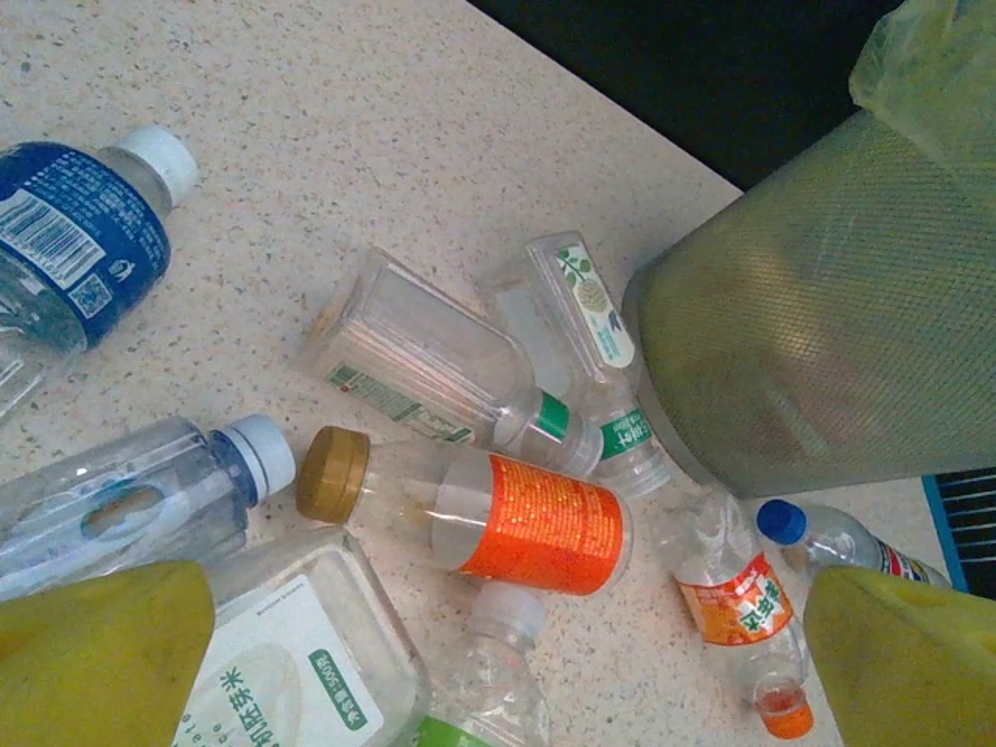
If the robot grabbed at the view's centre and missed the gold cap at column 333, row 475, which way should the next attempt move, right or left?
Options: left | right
left
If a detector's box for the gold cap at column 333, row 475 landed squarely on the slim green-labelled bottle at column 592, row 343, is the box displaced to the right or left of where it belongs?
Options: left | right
right
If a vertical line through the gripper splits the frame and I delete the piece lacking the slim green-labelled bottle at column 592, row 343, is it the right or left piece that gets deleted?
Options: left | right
left
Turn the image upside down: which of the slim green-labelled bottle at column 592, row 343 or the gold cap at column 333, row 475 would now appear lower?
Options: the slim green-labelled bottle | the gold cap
the slim green-labelled bottle
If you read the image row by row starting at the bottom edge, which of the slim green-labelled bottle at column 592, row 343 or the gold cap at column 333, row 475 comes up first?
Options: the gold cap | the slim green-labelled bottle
the gold cap
